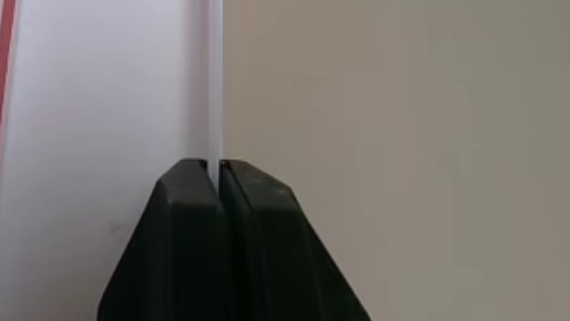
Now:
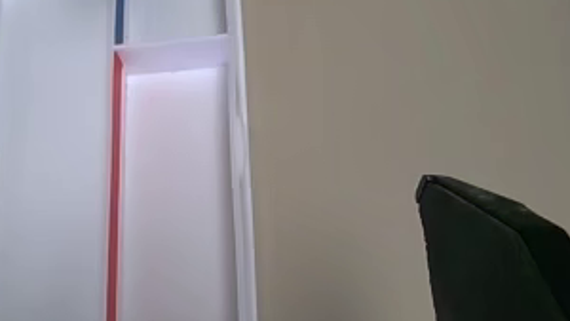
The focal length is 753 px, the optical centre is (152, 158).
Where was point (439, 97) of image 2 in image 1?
out of view
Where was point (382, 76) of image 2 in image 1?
out of view
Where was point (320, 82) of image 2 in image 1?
out of view
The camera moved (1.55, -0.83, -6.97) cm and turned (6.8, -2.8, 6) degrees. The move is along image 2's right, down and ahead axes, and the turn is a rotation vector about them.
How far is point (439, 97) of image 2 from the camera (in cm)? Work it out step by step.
In image 1: out of view, so can't triangulate
Depth: about 21.7 cm
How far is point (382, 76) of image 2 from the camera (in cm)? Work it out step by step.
In image 1: out of view, so can't triangulate
Depth: about 22.4 cm
